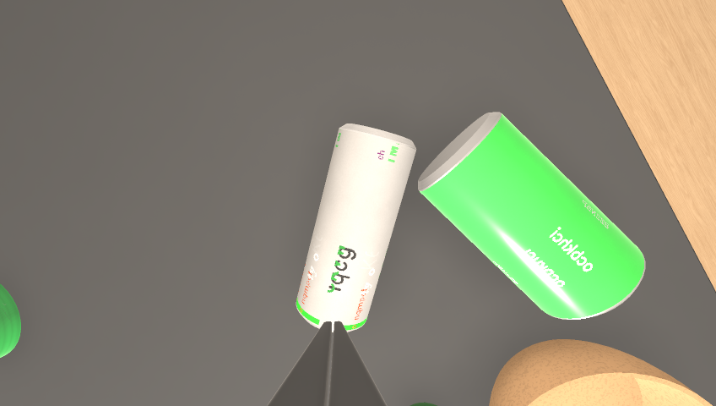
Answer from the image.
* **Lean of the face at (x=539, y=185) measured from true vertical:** 68°
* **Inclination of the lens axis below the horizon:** 80°
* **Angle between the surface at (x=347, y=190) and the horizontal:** 18°
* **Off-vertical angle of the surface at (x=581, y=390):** 90°
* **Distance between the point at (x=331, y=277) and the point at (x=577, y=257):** 14 centimeters
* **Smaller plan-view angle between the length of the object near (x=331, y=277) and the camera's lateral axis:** 75°
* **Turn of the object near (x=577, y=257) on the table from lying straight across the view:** 43°
